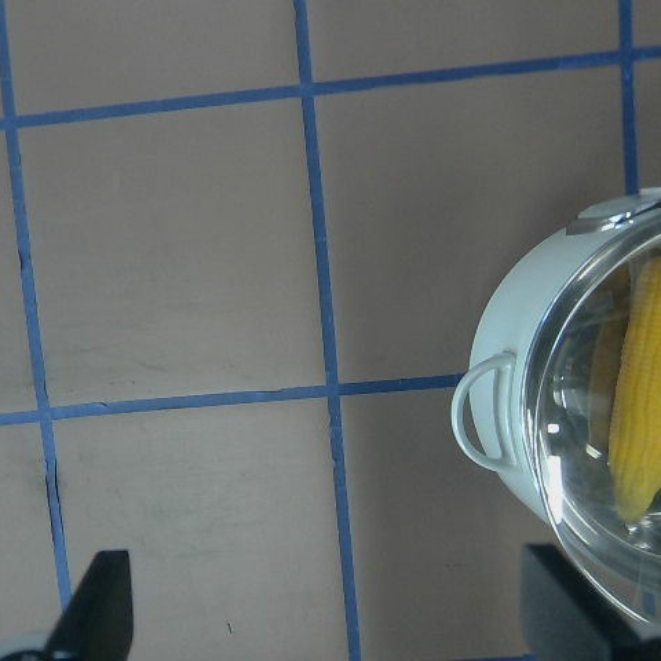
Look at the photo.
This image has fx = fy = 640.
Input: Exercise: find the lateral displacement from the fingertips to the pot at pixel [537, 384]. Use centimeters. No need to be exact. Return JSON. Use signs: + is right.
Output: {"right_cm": 14}
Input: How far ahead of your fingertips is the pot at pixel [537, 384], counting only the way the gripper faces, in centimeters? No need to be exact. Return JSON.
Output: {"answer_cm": 21}
